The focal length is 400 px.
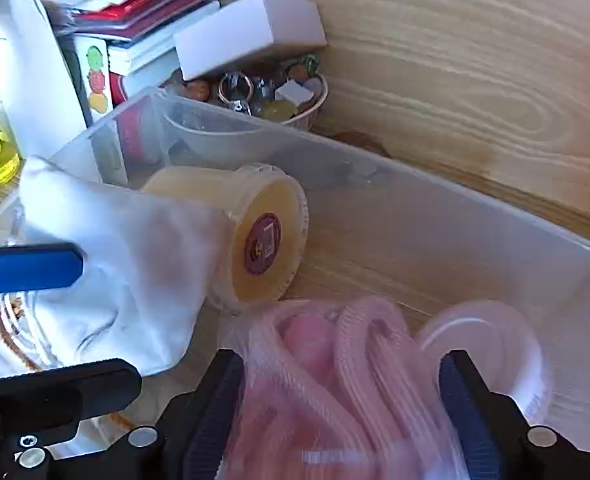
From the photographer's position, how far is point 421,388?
0.339 feet

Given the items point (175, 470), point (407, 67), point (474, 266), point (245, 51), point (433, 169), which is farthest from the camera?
point (433, 169)

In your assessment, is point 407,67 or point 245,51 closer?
point 245,51

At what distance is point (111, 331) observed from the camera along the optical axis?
15.1 centimetres

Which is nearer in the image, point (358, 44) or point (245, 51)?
point (245, 51)

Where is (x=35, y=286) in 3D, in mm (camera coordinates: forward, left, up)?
(127, 99, -16)

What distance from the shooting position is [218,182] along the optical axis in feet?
0.529

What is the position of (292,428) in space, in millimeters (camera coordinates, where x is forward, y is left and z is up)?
(97, 2, -49)

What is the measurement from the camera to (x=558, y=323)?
0.154 metres

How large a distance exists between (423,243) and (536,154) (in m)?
0.138

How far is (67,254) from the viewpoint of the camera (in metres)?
0.137

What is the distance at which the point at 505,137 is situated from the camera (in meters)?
0.243

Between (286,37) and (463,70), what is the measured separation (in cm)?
11.6

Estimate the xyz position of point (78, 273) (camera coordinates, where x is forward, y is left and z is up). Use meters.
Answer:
(0.141, 0.087, -0.012)

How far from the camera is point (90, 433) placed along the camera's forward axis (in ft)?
0.447

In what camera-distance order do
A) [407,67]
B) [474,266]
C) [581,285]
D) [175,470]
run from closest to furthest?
[175,470]
[581,285]
[474,266]
[407,67]

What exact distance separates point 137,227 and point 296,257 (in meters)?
0.089

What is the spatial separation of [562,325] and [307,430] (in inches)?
5.10

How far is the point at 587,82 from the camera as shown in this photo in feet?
0.613

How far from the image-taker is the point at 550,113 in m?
0.215

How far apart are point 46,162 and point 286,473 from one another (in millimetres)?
160
